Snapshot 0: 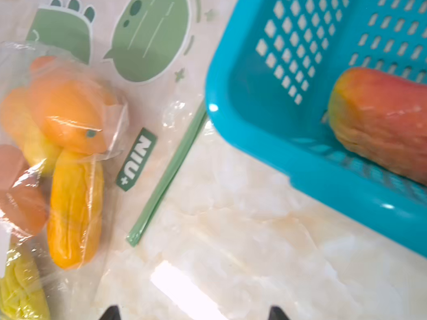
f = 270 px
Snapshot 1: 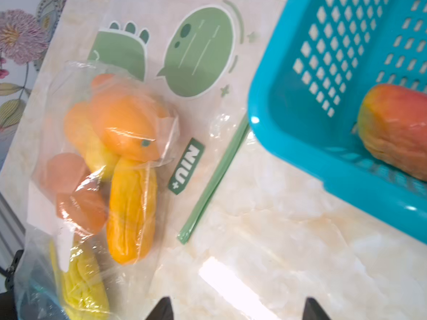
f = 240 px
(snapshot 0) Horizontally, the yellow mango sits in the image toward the left.
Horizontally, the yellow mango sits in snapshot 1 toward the left.
